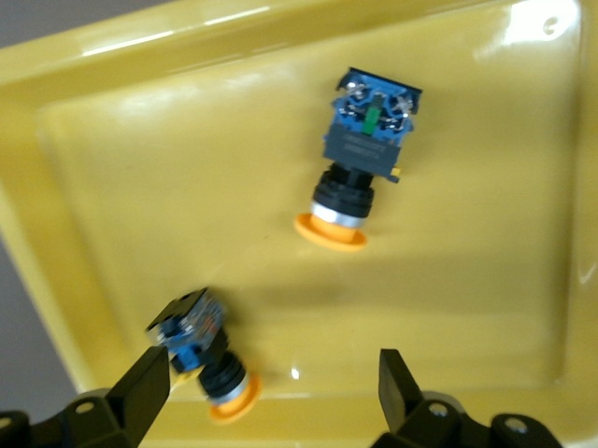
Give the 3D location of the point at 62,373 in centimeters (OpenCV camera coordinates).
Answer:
(-18.9, 11.7, 28.3)

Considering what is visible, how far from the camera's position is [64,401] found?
29.4 cm

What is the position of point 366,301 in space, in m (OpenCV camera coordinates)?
(0.039, 0.046, 0.218)

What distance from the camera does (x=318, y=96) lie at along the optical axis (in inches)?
7.15

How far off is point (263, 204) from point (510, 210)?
13.2 centimetres

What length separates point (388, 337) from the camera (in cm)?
22.5

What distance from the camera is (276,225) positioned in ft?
0.69

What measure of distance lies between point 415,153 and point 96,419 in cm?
17.0

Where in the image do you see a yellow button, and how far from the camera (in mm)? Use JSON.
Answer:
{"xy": [201, 351], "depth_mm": 210}

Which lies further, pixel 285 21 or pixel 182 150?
pixel 182 150

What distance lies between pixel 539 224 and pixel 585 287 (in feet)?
0.14

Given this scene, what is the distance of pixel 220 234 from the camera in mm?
217

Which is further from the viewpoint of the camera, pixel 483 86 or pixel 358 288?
pixel 358 288

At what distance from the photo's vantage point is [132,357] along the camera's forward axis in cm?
26.3

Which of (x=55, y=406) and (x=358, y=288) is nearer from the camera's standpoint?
(x=358, y=288)

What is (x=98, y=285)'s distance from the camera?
243 mm

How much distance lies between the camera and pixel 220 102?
0.621ft

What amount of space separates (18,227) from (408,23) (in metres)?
0.23
